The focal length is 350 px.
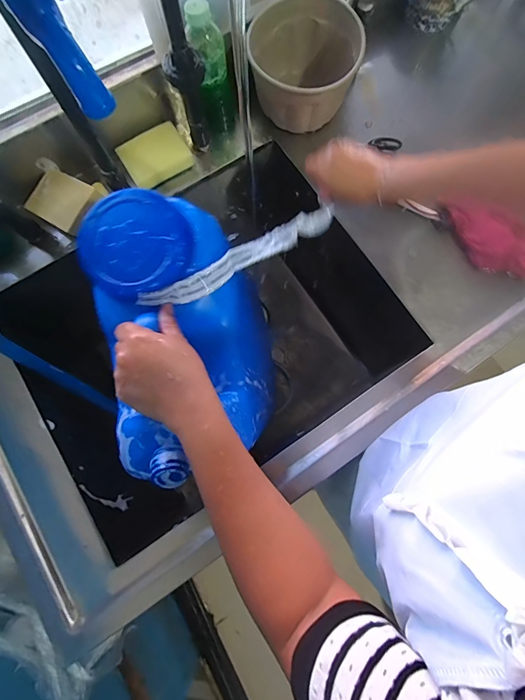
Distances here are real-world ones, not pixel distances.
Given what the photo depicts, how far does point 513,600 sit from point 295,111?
1.981ft

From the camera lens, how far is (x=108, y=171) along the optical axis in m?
0.512

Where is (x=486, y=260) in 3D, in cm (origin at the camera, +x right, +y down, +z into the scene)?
(34.6, -13.8, 52.8)

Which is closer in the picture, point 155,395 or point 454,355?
point 155,395

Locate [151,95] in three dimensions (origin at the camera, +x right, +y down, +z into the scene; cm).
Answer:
(-17.6, -40.7, 55.1)

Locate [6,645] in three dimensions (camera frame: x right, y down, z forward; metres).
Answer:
(-0.386, 0.446, 0.568)

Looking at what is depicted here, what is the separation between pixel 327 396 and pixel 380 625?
2.000 feet

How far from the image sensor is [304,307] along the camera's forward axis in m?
0.888

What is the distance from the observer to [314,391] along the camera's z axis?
867 mm

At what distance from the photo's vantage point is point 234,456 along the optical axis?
0.325 metres

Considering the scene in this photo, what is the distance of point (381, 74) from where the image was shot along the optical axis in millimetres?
683

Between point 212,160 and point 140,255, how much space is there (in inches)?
12.32

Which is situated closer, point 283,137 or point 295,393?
point 283,137

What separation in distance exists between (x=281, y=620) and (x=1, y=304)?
0.554m

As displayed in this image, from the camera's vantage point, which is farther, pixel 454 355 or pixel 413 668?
pixel 454 355

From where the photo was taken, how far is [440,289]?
531 mm

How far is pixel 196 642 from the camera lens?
1.204m

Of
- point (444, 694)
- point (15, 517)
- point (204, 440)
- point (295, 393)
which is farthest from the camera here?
point (295, 393)

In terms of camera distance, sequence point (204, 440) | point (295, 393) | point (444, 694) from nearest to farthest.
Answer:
point (444, 694)
point (204, 440)
point (295, 393)

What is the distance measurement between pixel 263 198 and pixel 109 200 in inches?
13.96

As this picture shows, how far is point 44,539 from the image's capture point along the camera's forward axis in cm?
47.8

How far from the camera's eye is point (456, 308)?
52.6cm

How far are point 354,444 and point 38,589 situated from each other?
439 mm
